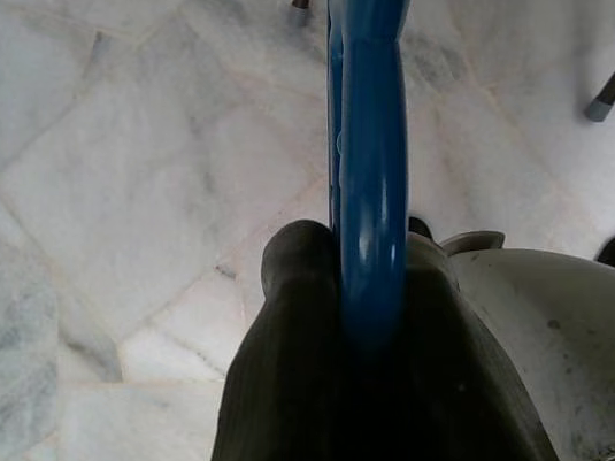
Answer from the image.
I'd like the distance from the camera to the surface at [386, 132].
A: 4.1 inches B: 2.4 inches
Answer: B
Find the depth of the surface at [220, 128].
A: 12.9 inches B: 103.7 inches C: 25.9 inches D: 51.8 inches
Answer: C
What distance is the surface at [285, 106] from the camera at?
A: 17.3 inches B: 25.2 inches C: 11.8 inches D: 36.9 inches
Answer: B
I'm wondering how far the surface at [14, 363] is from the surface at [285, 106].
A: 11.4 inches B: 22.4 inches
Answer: B
